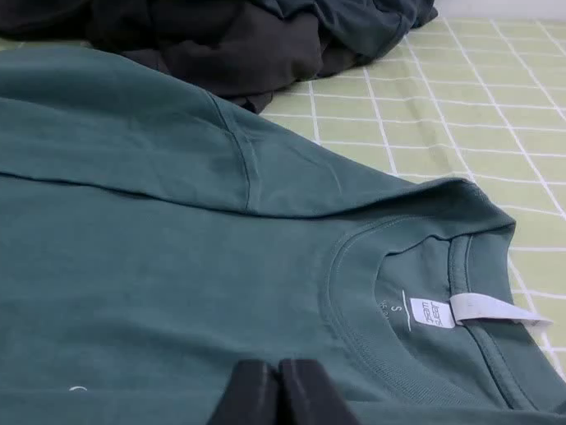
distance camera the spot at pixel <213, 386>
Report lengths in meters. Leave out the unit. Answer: 0.318
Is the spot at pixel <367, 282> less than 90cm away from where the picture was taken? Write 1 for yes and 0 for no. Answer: 1
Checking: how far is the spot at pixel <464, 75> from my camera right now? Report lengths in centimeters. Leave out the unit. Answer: 61.8
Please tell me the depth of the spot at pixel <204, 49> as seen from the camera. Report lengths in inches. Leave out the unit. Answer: 20.8
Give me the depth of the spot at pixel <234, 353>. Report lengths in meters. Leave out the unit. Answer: 0.332
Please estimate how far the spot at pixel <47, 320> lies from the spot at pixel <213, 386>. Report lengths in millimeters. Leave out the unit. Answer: 85
